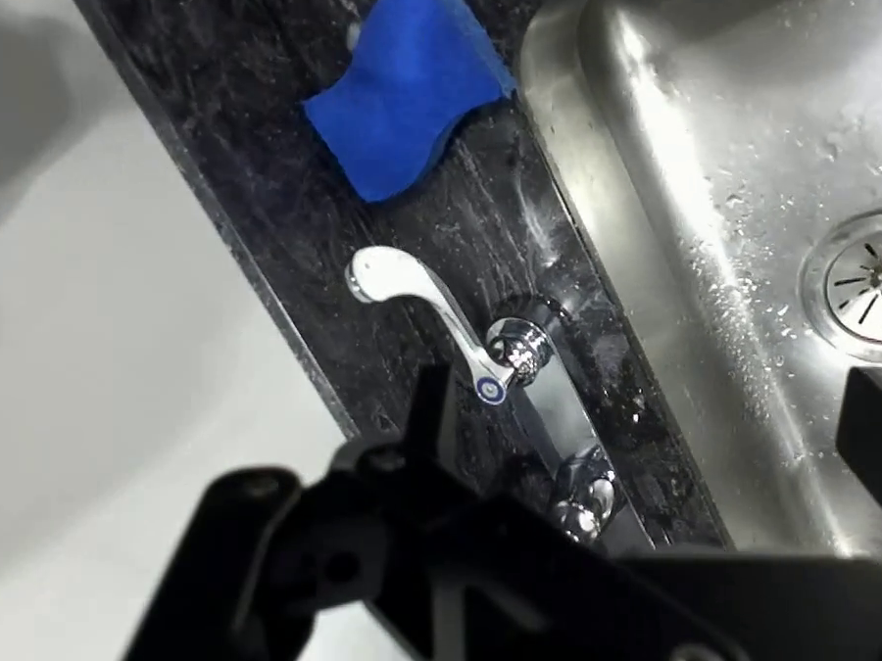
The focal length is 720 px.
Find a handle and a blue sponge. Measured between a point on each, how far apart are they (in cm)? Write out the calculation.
Handle: at (384, 272), depth ≈ 34.6 cm
Blue sponge: at (428, 71), depth ≈ 36.4 cm
Difference across the image ≈ 10.5 cm
Depth difference = 36.4 - 34.6 = 1.8 cm
Total distance = √(difference across the image² + depth difference²) = √(10.5² + 1.8²) = 10.7 cm
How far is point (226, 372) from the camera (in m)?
0.350
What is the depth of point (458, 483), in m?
0.109
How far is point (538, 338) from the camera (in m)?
0.419
